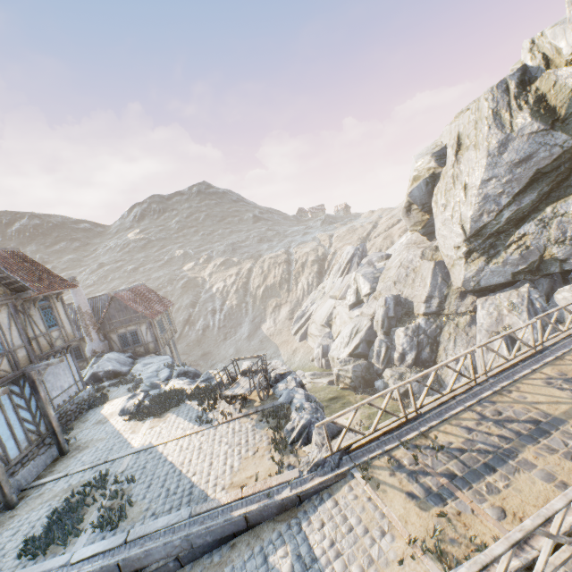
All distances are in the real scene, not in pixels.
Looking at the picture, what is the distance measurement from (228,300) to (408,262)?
119 feet

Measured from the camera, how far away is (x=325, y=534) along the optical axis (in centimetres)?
645

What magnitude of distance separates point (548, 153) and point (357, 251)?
2550cm

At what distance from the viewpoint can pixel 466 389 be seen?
31.1 ft

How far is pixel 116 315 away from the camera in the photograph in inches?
955

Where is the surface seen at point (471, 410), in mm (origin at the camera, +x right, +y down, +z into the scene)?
(5552, 3733, 8562)

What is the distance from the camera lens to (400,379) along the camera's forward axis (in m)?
24.2

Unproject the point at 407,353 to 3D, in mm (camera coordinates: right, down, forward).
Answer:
(10944, 6053, 25656)

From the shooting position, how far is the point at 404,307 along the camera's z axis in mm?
28672

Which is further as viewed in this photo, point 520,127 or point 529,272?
point 529,272

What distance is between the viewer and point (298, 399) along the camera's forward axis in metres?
11.6

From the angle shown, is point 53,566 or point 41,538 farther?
point 41,538

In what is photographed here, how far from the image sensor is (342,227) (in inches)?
3098

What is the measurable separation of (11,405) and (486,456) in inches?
635

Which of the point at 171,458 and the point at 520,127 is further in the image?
the point at 520,127

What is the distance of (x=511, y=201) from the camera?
19062 mm

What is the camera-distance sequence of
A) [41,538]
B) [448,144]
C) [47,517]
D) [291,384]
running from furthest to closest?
[448,144], [291,384], [47,517], [41,538]

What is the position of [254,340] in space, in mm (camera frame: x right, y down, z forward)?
(-5107, 8847, 46031)

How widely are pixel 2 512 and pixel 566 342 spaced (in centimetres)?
2078

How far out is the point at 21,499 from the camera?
10.2 meters

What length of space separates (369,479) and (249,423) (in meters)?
5.29

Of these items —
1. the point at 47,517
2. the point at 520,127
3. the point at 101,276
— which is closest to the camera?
the point at 47,517

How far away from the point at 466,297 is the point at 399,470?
21.2 m
